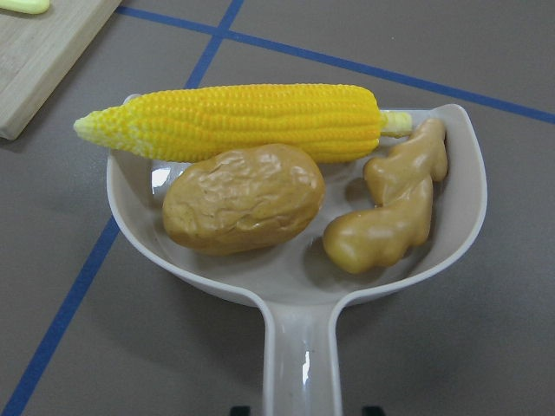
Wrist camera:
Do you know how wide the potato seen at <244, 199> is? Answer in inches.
2.1
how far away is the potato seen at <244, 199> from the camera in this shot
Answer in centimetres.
20.2
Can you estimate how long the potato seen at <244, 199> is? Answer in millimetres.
85
